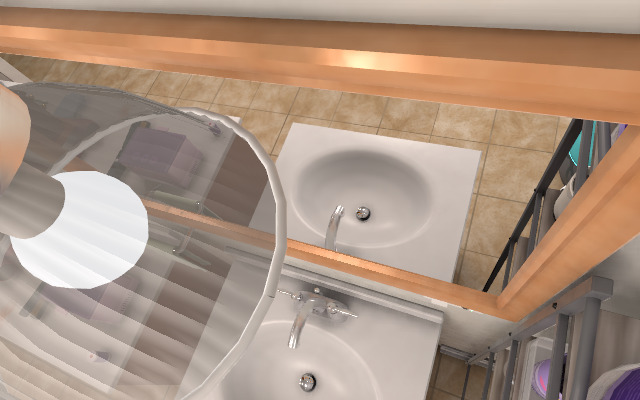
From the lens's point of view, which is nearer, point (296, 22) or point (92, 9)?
point (296, 22)

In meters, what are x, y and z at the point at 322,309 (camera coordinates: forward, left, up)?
(1.038, -0.007, -0.292)

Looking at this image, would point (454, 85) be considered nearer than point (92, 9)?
Yes

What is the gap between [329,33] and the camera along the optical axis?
0.21 m

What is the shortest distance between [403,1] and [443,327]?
1.15 metres

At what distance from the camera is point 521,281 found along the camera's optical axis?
0.47 metres

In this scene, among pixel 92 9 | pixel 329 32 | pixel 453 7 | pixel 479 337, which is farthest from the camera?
pixel 479 337

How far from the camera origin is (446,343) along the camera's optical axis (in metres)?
1.57

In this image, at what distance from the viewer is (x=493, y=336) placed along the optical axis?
1.02m

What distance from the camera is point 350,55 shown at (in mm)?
206

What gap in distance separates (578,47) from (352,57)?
103mm

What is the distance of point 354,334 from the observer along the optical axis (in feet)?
3.36

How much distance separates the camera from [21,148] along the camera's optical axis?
13.5 cm

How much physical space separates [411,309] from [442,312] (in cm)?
7.2

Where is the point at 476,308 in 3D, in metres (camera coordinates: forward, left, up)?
(0.664, -0.267, -0.185)

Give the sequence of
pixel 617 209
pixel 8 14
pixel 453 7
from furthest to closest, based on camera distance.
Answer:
pixel 8 14 → pixel 617 209 → pixel 453 7

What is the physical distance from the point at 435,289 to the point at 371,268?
0.380 feet

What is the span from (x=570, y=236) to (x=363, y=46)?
24.0 centimetres

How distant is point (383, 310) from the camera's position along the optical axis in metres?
1.03

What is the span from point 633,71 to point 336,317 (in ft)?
3.06

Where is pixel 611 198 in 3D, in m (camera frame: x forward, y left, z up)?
(0.252, -0.188, 0.001)

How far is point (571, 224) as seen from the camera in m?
0.30

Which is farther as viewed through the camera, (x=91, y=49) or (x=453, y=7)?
(x=91, y=49)
